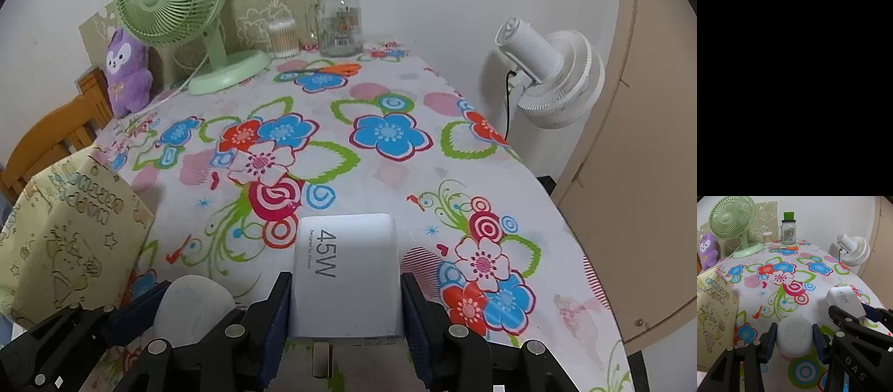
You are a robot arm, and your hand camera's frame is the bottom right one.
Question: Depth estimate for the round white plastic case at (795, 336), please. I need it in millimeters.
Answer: About 96 millimeters

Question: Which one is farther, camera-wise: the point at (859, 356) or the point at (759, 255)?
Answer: The point at (759, 255)

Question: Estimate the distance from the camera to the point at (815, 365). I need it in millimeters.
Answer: About 104 millimeters

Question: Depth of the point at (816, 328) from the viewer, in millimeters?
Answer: About 98 millimeters

